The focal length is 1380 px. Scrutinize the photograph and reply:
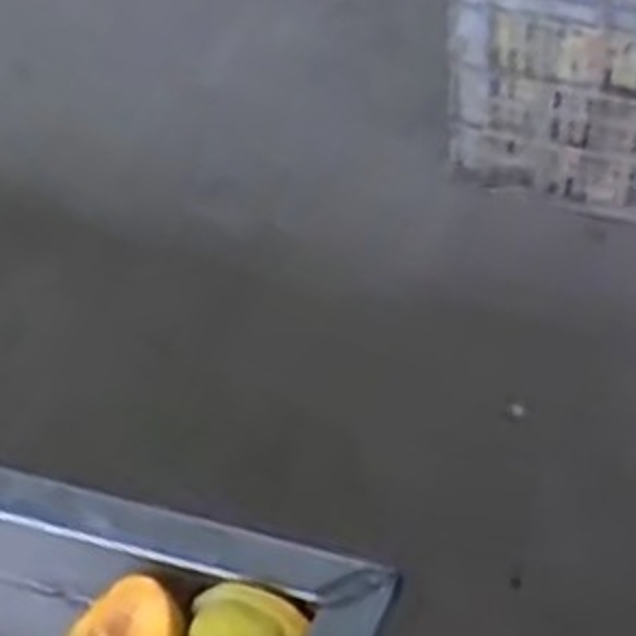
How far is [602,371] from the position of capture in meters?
1.326

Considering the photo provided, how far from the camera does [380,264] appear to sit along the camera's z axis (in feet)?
5.350

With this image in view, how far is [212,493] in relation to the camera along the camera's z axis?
1.375 meters

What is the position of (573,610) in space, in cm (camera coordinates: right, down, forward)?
(22.1, 25.3, 116.2)

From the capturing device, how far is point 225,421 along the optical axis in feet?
4.483

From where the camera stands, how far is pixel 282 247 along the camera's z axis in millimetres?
1772

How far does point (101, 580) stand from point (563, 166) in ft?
3.184

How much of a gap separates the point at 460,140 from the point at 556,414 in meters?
0.369

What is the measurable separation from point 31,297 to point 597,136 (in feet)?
2.034

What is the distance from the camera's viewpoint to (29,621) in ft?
2.264

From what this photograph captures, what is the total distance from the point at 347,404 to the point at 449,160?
0.358 metres

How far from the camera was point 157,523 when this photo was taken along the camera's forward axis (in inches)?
25.29

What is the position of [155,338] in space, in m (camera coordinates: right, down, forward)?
(-0.163, 0.022, 1.404)

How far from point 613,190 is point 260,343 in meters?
0.425

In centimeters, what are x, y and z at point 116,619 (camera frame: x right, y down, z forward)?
(-8.9, 13.4, 60.9)

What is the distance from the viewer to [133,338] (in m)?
1.419

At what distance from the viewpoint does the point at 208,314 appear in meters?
1.379
